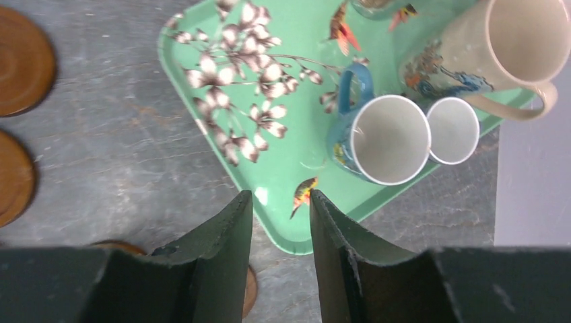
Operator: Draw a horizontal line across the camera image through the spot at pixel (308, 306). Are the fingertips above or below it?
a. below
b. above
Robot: b
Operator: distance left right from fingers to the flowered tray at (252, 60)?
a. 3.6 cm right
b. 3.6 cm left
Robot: b
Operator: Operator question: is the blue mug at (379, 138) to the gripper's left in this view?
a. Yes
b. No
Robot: b
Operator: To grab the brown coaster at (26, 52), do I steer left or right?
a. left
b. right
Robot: a
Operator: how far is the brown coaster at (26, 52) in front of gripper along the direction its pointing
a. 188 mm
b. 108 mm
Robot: a
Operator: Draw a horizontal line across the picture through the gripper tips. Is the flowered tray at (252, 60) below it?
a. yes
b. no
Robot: b
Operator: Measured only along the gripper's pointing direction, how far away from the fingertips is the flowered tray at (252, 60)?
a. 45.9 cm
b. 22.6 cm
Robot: b
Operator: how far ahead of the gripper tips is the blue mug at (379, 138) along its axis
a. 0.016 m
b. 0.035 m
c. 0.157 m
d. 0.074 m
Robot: c
